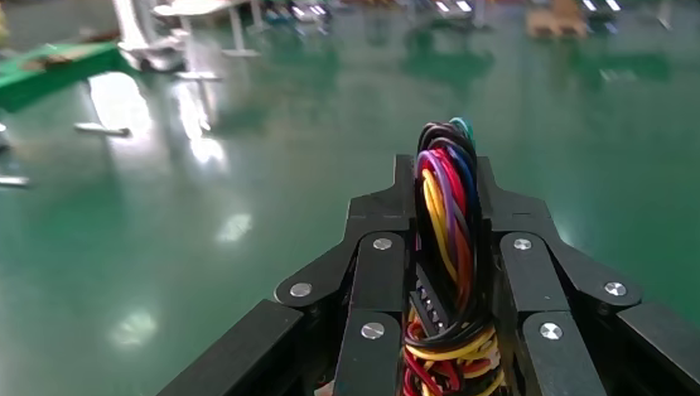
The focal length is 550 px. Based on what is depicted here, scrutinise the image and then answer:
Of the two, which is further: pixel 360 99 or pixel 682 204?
pixel 360 99

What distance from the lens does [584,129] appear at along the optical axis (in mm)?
3517

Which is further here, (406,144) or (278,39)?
(278,39)

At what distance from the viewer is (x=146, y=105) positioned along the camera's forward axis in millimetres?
4628

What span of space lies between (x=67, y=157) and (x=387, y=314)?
4.217 metres

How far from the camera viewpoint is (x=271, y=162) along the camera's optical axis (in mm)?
3489

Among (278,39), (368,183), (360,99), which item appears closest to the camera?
(368,183)

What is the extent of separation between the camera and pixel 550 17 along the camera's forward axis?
5.873 meters

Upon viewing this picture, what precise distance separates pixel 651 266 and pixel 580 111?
173.8cm

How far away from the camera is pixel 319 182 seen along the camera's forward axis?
318.3 centimetres

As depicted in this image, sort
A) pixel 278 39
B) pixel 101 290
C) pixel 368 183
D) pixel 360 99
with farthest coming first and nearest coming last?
pixel 278 39 → pixel 360 99 → pixel 368 183 → pixel 101 290

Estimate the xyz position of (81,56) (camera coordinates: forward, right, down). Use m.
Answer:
(3.650, -1.707, -0.914)

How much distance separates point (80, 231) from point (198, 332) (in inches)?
46.02

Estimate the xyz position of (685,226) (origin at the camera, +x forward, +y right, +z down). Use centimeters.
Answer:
(249.7, 161.4, 14.0)

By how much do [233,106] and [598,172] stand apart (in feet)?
9.052

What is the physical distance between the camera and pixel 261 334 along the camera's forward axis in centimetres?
9.0

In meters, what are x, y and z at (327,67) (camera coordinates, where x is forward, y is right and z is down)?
(5.108, -0.201, -1.217)

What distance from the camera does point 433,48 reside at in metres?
5.299

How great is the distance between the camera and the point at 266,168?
11.240ft

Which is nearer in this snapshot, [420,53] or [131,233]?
[131,233]

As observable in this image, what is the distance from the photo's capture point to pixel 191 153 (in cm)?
370.9

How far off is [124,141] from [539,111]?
2.946 metres

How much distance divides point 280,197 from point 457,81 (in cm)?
214.5
